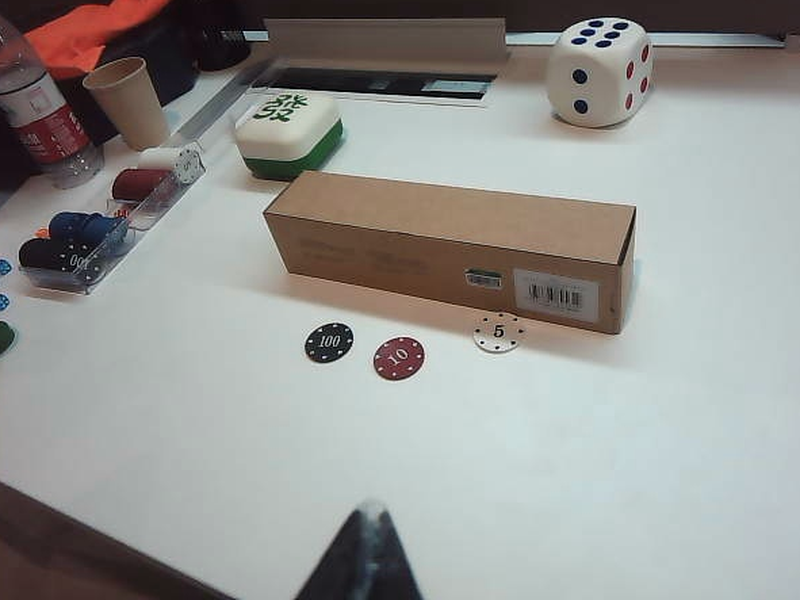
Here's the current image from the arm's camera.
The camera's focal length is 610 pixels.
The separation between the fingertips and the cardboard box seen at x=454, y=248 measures thirty-six centimetres.
